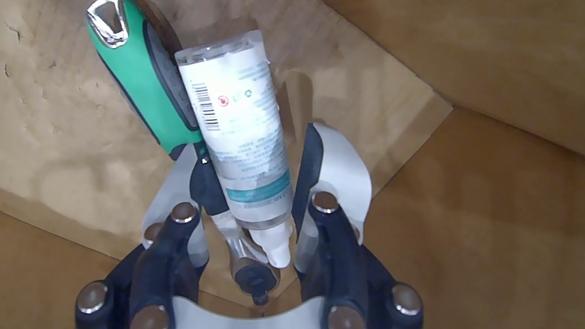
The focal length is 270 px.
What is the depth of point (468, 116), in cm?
14.9
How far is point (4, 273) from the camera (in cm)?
15.5
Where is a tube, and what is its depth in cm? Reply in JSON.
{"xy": [234, 101], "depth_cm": 11.5}
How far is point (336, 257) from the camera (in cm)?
7.1
